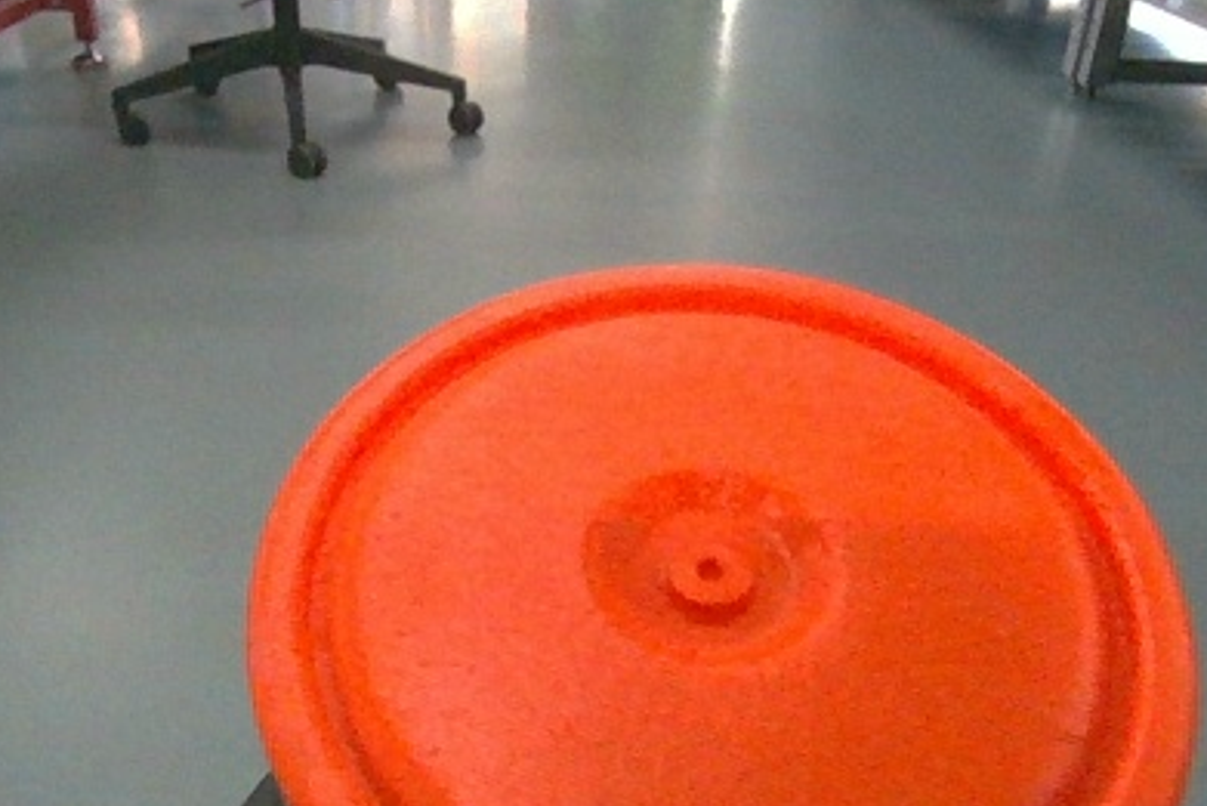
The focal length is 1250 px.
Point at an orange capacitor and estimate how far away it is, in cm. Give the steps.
Location: (730, 659)
Opposite edges: (257, 725), (1196, 725)
Span in pixels = 1196 - 257 = 939 px
Physical span: about 4.7 cm
Distance from the camera = focal length * physical span / span in pixels = 1250 * 4.7 / 939 = 6.3 cm
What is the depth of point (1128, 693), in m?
0.063
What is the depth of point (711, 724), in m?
0.062
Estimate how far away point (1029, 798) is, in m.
0.061
